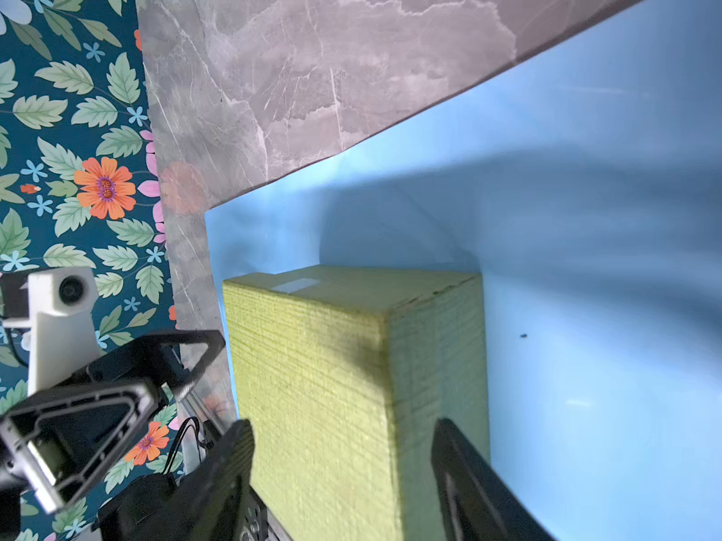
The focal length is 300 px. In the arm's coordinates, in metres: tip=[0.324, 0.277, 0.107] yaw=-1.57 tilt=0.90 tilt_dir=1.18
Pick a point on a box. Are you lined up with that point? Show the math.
Box: at (318, 374)
Going straight down, the gripper lands at: (367, 414)
Gap right in the image: about -0.025 m
Gap up in the image: about 0.004 m
Image right, in the arm's axes = (cos(yaw), sin(yaw)) = (cos(-1.57), sin(-1.57)) = (0.001, -1.000)
Image up, in the arm's axes = (-sin(yaw), cos(yaw)) = (1.000, 0.001)
Move = gap right * image right + gap up * image up = -0.025 * (0.001, -1.000) + 0.004 * (1.000, 0.001) = (0.004, 0.025) m
Goal = tip + move = (0.324, 0.277) + (0.004, 0.025) = (0.328, 0.302) m
Distance to move = sqrt(0.004^2 + 0.025^2) = 0.025 m
Lined up (within 0.02 m)? 0.025 >= 0.02, so no
